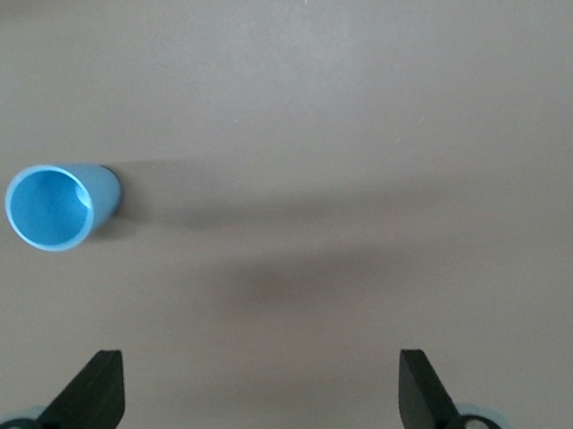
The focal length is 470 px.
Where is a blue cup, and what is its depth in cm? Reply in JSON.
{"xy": [56, 204], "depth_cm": 49.2}
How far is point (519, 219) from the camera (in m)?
0.528
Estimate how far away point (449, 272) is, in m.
0.540
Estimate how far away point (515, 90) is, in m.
0.500
